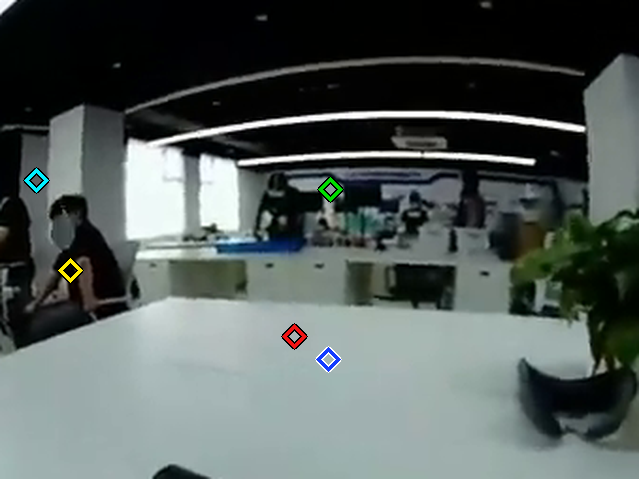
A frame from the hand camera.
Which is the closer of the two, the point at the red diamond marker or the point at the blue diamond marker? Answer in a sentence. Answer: I'd say the point at the blue diamond marker.
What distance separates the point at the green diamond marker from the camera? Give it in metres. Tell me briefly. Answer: Roughly 5.53 meters.
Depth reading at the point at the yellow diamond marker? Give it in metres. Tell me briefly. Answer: 2.04 meters, roughly.
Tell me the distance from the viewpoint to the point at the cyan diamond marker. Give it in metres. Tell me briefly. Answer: Close to 3.67 meters.
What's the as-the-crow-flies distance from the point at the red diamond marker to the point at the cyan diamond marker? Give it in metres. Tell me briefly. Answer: Roughly 4.32 meters.
